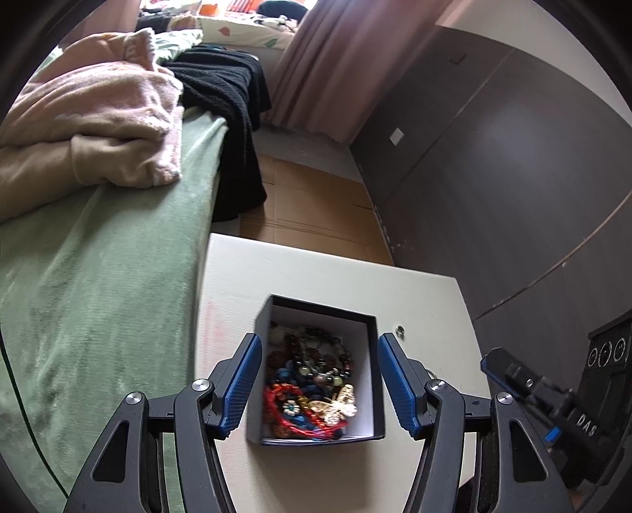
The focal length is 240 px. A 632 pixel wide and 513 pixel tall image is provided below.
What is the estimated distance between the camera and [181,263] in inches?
9.06

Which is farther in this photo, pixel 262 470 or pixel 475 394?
pixel 475 394

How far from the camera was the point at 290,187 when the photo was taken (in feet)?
3.518

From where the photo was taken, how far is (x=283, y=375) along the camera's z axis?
184mm

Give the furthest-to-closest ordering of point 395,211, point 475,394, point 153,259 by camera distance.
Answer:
point 395,211 → point 475,394 → point 153,259

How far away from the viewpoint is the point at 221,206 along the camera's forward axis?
0.720 meters

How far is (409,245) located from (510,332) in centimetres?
57.8

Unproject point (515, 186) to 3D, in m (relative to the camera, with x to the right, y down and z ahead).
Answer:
(0.637, -0.283, 0.555)

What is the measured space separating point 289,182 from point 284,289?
952mm

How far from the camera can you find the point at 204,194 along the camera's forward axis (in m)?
0.300

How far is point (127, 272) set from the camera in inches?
7.43

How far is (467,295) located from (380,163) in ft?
2.922

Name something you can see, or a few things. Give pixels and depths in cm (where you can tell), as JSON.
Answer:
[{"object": "black open box", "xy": [377, 379]}, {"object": "pink blanket", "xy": [99, 118]}, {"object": "white table", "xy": [419, 300], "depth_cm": 35.0}, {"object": "green cover", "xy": [111, 276], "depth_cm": 17.6}, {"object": "black garment", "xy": [233, 103], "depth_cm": 43.1}]

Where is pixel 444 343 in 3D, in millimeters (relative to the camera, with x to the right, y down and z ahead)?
(193, 106, 327)

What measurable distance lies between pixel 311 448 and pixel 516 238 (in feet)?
2.536

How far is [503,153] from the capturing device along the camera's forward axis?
1.904 feet

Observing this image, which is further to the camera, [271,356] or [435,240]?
[435,240]

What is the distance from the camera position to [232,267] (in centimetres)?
24.7
